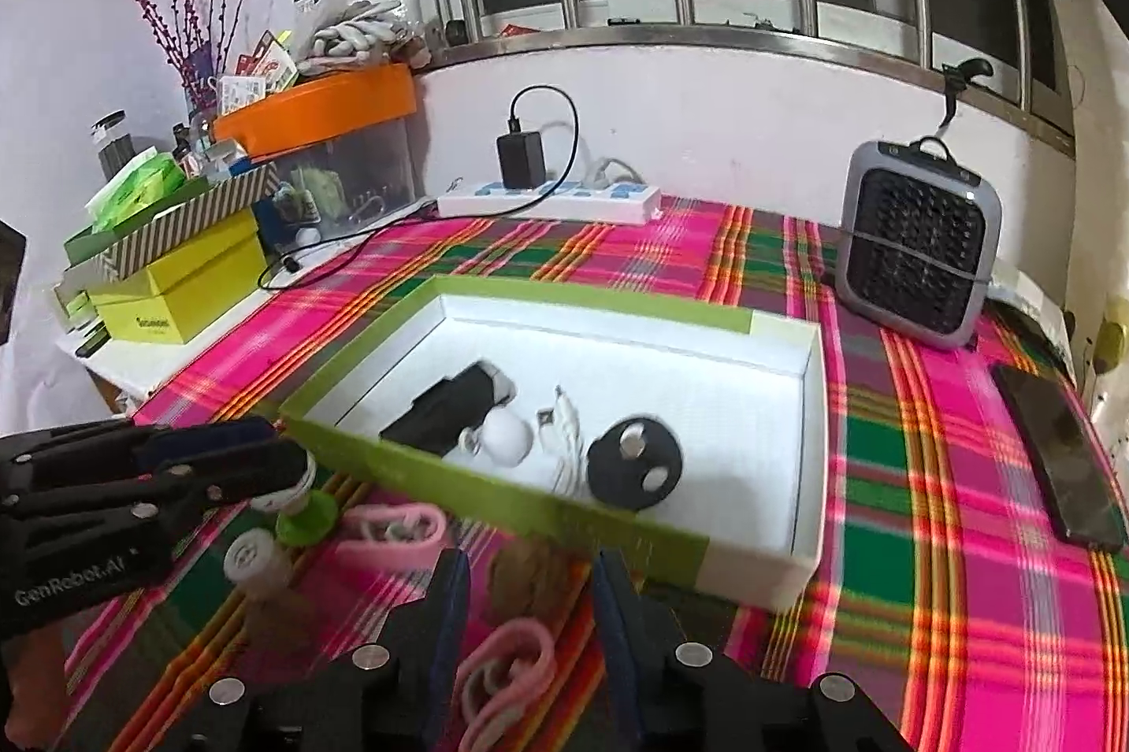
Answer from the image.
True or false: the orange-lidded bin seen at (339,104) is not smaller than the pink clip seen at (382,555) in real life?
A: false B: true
B
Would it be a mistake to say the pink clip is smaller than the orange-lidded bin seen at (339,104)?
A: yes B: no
B
